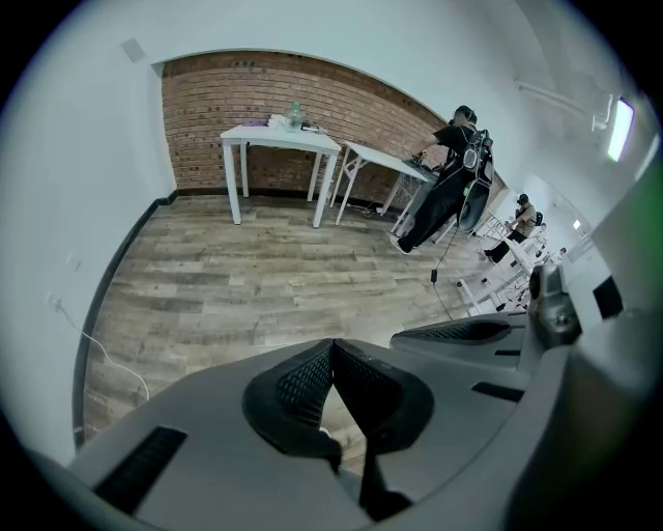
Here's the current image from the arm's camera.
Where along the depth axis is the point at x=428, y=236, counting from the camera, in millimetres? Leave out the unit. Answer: 1465
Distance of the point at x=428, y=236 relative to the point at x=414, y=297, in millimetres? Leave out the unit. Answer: 672
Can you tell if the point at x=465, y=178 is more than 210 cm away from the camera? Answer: no
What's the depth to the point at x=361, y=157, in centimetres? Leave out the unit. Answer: 107.3
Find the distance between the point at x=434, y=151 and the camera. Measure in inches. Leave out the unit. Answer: 59.6
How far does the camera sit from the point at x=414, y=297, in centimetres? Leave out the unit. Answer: 126.2
